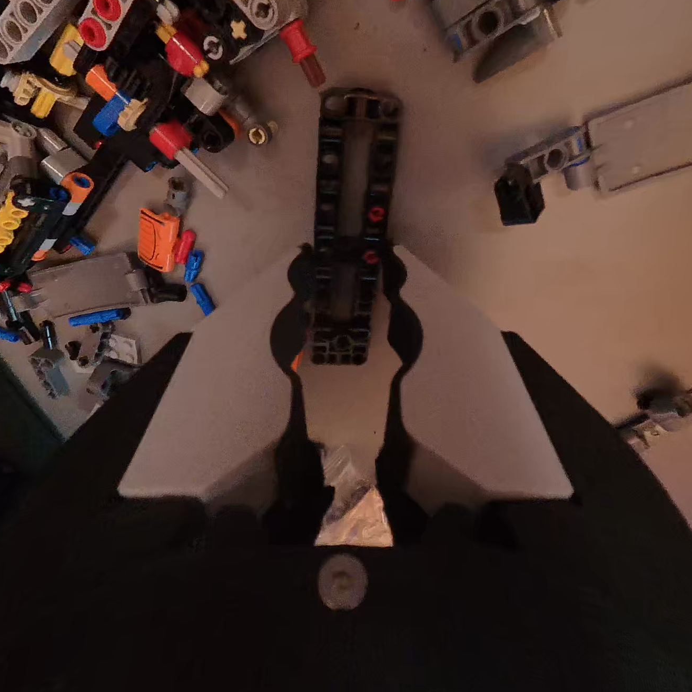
What's the distance from my viewpoint to the spot at pixel <304, 198>?
14.6 centimeters
From the spot at pixel <3, 663>, how far is the spot at pixel <304, 198>?
13.0 centimeters
Depth of the spot at pixel <349, 413> from the viewer?
21.2 centimeters
Looking at this photo, would you say the spot at pixel <296, 396> is nearer to the camera than the spot at pixel <384, 187>?
Yes
How far apart, point to point, are the spot at pixel <349, 413> and the spot at pixel <263, 353>?
12.8 centimeters
Which is closer to where the photo was taken from, the spot at pixel <263, 353> or the spot at pixel <3, 663>?
The spot at pixel <3, 663>
i need the depth for the spot at pixel <546, 476>
6.8 centimeters
The spot at pixel <384, 187> and the spot at pixel <296, 396>: distance?
7.9 centimeters
